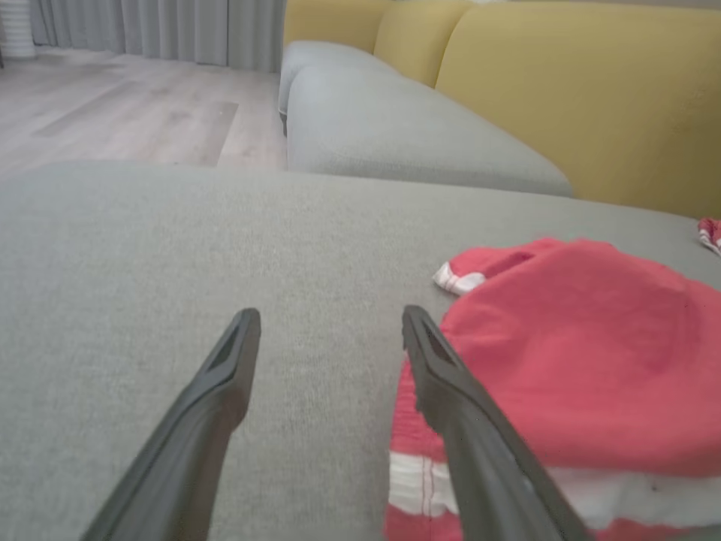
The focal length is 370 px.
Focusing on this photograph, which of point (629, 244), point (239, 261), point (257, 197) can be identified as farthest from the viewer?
point (629, 244)

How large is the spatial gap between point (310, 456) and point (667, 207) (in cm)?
89.2

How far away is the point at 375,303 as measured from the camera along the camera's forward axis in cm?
25.7

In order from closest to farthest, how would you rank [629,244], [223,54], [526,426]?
1. [526,426]
2. [629,244]
3. [223,54]

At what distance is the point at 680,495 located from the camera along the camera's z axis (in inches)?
7.75

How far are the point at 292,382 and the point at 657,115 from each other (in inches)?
33.20

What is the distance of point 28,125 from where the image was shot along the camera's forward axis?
1403 millimetres

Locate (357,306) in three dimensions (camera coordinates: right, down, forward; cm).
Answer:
(-0.3, 2.5, 25.2)

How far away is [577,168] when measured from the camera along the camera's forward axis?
85.9 centimetres

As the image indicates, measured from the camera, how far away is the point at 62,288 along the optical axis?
218 mm

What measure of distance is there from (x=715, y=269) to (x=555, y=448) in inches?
16.78

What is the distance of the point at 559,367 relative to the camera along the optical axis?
0.19 m

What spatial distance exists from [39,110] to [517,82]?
2020mm

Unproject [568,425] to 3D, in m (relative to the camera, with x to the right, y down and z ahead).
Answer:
(0.084, 0.063, 0.150)

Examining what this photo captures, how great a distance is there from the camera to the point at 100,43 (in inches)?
119.73

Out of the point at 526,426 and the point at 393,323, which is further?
the point at 393,323

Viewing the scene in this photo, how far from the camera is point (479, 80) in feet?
4.25

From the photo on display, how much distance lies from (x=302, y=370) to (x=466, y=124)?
897 millimetres

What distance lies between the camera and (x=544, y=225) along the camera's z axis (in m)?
0.42

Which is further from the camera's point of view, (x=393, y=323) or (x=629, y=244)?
(x=629, y=244)

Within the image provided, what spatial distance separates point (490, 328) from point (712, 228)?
48.8cm

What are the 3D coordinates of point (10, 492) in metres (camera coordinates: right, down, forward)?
(-0.146, 0.093, 0.130)

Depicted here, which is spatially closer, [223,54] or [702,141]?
[702,141]
